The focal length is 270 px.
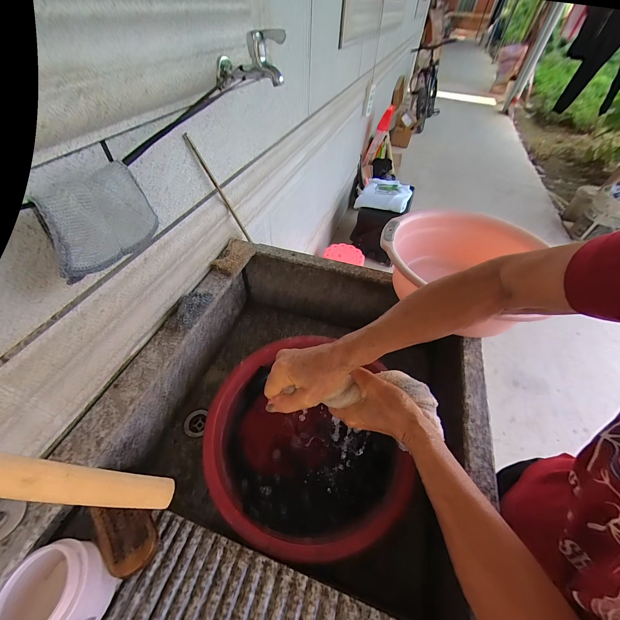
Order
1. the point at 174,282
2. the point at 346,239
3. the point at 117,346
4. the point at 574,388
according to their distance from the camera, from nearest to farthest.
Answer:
the point at 117,346 → the point at 174,282 → the point at 574,388 → the point at 346,239

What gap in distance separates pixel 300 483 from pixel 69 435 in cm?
35.9

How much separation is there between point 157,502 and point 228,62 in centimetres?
62.5

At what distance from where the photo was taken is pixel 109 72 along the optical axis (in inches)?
12.36

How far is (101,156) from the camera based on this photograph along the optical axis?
1.147 ft

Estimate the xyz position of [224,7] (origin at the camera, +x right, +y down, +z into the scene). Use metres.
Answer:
(-0.140, -0.495, 0.449)

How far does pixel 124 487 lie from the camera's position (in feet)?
0.70

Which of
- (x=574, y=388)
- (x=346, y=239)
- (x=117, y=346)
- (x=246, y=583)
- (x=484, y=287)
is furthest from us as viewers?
(x=346, y=239)

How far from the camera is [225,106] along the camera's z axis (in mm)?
533

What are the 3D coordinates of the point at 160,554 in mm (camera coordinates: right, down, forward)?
(-207, 339, 380)

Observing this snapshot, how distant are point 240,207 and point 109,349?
1.400 ft

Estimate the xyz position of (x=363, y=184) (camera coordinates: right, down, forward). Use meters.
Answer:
(0.434, -1.023, 2.236)

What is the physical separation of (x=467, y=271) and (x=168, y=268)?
46.9cm

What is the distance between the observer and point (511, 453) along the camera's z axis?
1.08 m

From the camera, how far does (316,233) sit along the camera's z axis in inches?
59.80

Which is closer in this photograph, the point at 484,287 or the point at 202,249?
the point at 484,287

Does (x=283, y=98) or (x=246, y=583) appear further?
(x=283, y=98)

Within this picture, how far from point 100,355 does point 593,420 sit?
6.190 feet

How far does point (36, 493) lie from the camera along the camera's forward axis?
0.17 m

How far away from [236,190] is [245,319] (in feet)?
1.15

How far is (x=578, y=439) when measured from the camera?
3.795ft

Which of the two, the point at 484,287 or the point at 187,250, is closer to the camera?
the point at 484,287

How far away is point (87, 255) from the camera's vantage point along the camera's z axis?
0.973 ft
